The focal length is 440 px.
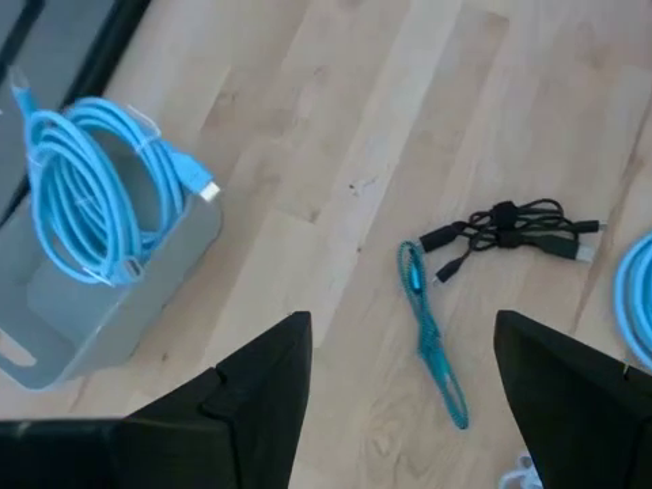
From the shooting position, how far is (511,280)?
14.25 inches

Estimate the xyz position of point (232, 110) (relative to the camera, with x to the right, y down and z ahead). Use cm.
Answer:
(-8.9, -12.9, 43.2)

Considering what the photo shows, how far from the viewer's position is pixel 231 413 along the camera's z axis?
0.061 meters

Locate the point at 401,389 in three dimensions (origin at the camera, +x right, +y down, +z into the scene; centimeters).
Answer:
(6.4, 12.1, 36.3)

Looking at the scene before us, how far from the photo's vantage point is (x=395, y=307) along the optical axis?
37.5 centimetres

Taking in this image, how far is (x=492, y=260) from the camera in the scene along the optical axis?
0.368 metres

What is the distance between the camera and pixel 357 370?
37.2 cm

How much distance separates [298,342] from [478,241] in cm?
29.5

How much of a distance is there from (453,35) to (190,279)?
1.094 feet

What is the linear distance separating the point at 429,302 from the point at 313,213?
13.0 cm

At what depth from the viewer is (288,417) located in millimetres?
85

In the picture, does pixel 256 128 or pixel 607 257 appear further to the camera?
pixel 256 128

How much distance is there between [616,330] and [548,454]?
0.329 metres

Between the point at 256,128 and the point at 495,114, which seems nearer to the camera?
the point at 495,114

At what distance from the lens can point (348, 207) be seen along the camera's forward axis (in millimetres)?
397

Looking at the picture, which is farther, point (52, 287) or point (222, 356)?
point (52, 287)

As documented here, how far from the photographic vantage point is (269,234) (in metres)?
0.405
